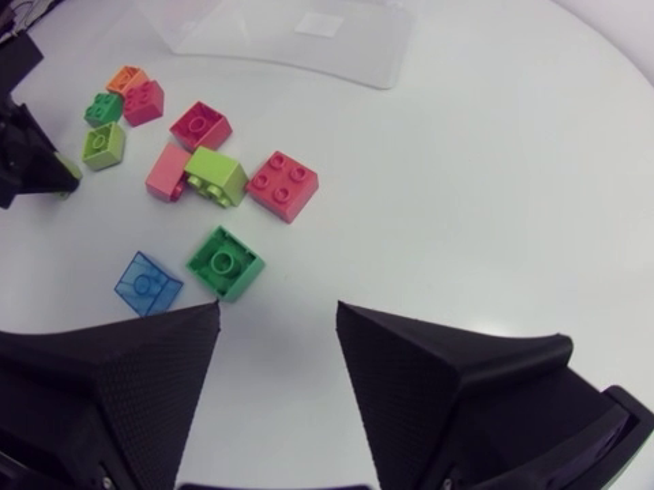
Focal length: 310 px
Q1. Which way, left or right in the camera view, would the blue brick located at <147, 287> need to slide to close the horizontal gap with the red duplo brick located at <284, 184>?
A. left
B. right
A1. B.

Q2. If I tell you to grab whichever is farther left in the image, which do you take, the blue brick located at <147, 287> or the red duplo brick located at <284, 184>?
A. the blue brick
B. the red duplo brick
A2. A.

